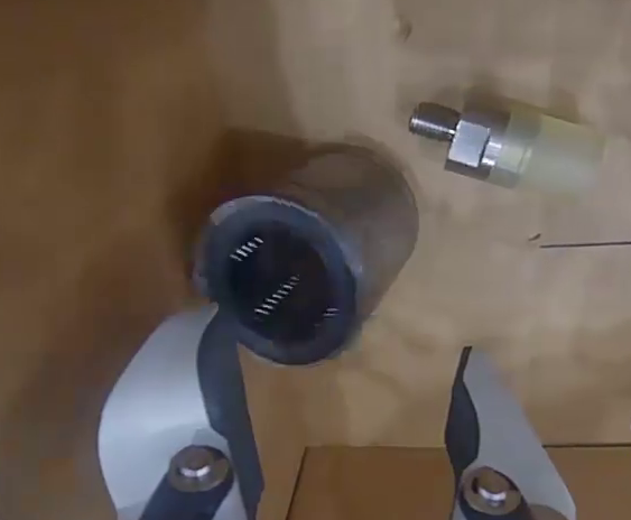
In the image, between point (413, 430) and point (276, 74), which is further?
point (413, 430)

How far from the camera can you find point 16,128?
10.9cm

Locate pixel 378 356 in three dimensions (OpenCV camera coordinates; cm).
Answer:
(2.9, 4.4, 24.5)

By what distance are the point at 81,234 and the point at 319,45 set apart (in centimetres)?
10.8

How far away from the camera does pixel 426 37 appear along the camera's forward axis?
0.602 ft

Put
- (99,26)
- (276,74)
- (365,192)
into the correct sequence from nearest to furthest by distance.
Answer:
(99,26) → (365,192) → (276,74)

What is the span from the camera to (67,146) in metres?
0.123

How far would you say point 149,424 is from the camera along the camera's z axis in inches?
3.81

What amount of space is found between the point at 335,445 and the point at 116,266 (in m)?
0.180

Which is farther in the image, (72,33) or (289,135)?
(289,135)

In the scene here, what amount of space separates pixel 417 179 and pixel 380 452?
5.65 inches

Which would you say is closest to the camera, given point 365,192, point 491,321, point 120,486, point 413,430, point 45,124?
point 120,486

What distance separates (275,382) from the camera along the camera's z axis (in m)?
0.240

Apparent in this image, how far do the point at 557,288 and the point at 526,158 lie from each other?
6.8 centimetres

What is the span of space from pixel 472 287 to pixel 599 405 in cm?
8.9

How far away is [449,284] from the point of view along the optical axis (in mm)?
221

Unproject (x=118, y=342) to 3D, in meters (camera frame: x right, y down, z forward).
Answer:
(-0.047, 0.020, 0.131)

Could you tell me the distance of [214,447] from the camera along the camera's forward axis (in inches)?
3.69

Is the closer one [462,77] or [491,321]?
[462,77]

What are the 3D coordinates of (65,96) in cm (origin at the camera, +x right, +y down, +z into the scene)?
(-5.3, -3.4, 12.4)

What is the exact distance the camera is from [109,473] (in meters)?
0.095

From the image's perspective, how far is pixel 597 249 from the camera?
8.01 inches

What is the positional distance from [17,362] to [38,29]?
67 mm
